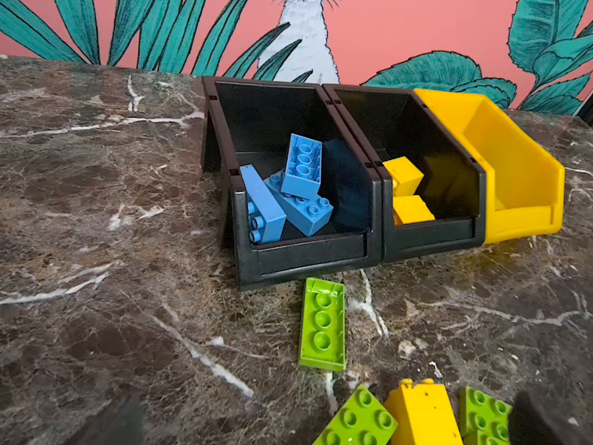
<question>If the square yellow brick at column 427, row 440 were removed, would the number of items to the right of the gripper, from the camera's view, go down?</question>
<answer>Yes.</answer>
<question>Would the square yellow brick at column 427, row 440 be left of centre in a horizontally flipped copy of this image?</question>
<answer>Yes.</answer>
